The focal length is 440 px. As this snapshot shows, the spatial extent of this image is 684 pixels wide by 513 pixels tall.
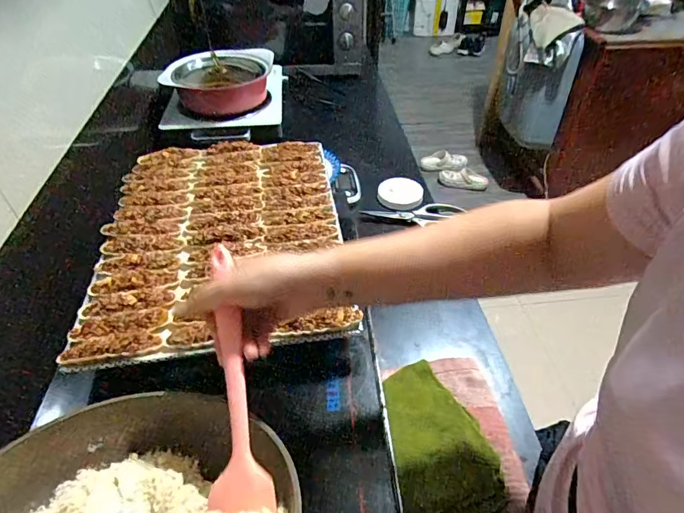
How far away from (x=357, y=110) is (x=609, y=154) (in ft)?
4.914

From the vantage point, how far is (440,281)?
0.388 metres

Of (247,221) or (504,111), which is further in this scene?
(504,111)

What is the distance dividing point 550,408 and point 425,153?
2.343 meters

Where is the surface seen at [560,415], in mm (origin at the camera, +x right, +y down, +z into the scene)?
(302, 220, 608)

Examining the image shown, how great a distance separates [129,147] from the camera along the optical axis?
1.019 m

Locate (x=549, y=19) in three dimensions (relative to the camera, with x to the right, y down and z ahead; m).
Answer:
(0.827, -0.944, 1.754)

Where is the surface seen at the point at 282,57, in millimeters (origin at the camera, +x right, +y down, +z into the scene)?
(-202, -678, 1497)

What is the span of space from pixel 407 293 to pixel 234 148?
1.674 feet

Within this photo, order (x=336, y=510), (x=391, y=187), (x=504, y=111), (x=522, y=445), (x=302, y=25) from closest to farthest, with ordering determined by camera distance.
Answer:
(x=336, y=510) → (x=522, y=445) → (x=391, y=187) → (x=302, y=25) → (x=504, y=111)

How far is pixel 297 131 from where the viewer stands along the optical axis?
1.315 metres

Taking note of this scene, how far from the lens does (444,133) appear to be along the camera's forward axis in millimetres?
2791

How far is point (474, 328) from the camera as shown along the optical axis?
643mm

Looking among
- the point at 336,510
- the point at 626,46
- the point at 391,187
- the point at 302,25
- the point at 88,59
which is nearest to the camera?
the point at 336,510

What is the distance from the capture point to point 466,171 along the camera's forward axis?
237.7cm

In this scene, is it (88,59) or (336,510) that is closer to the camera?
(336,510)

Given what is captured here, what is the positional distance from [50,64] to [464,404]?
1184mm

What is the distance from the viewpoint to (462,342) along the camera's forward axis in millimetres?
633

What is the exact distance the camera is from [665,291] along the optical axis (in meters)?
0.247

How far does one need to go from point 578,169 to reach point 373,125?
1367mm

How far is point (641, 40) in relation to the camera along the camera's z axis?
66.31 inches

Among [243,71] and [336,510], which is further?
[243,71]

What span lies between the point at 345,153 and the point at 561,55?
3.378 ft
